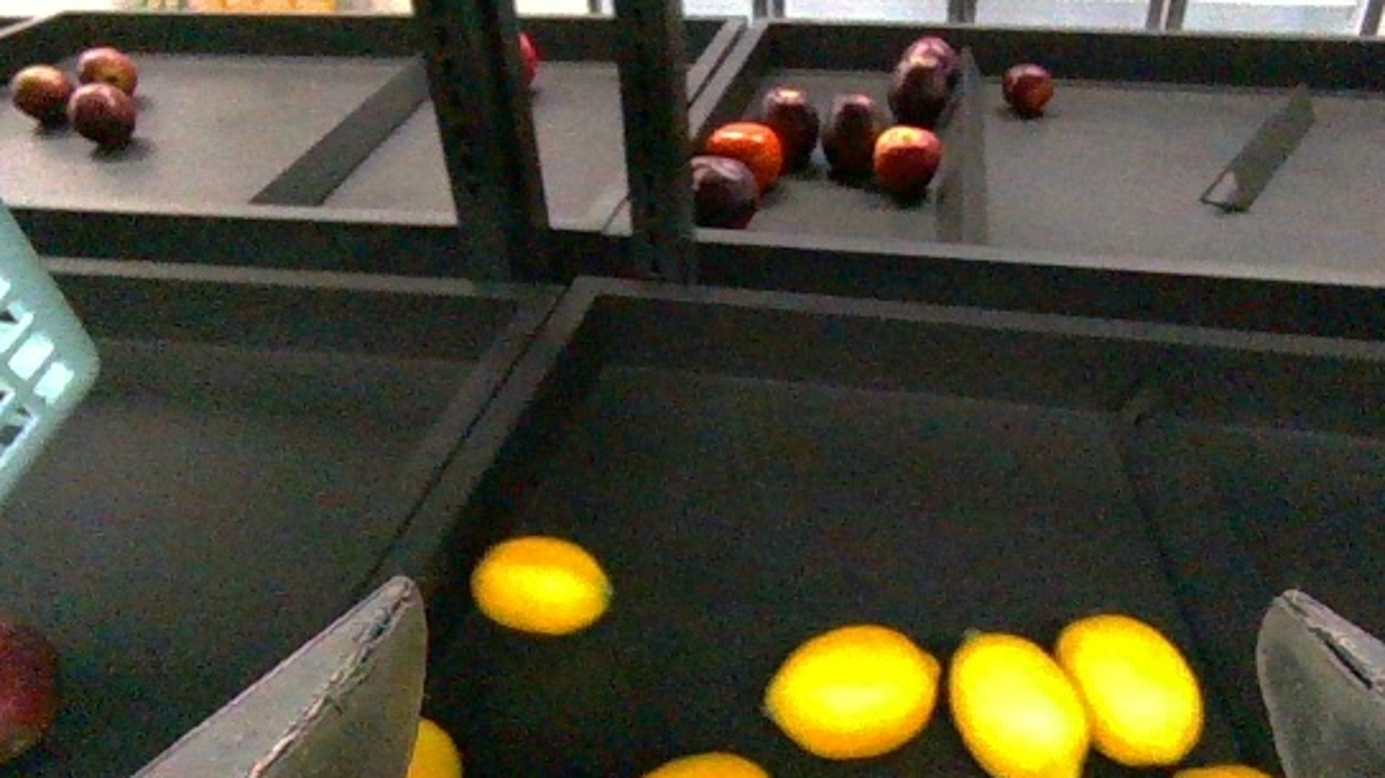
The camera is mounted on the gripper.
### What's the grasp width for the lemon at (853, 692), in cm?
Looks like 8.1cm.

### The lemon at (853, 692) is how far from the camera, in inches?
20.3in.

